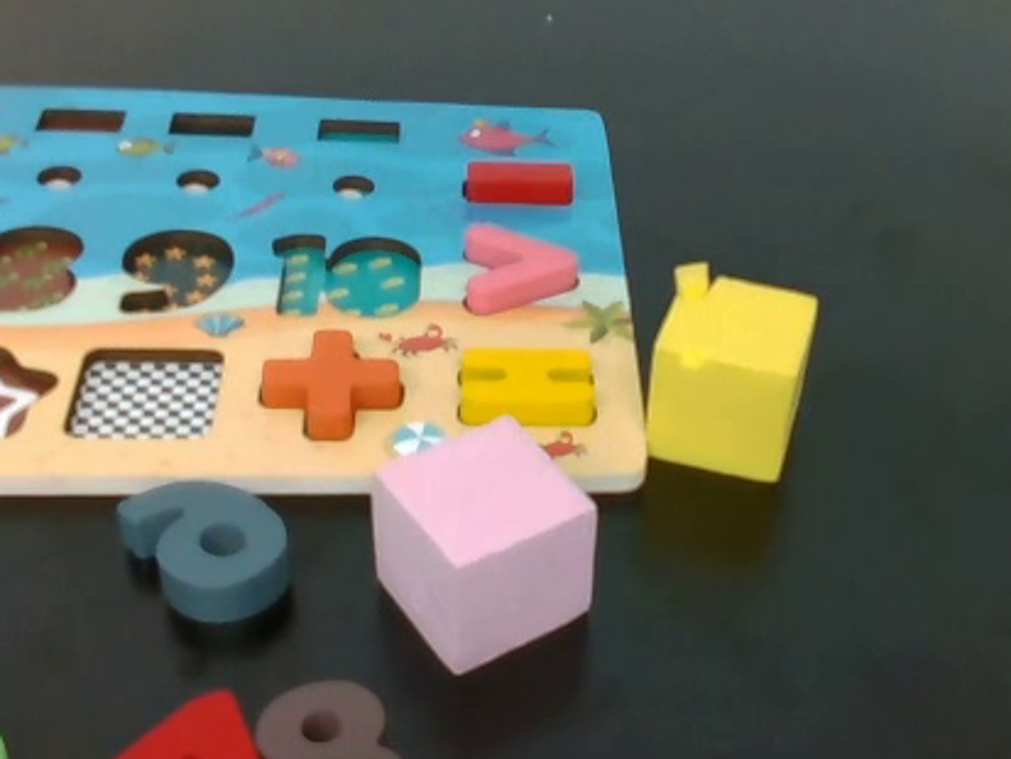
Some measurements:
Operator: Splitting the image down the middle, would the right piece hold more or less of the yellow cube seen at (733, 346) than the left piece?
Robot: More.
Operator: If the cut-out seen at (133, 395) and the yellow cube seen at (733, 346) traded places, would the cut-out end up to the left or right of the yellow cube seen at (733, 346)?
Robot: Right.
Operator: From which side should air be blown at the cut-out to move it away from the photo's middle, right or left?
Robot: Right.
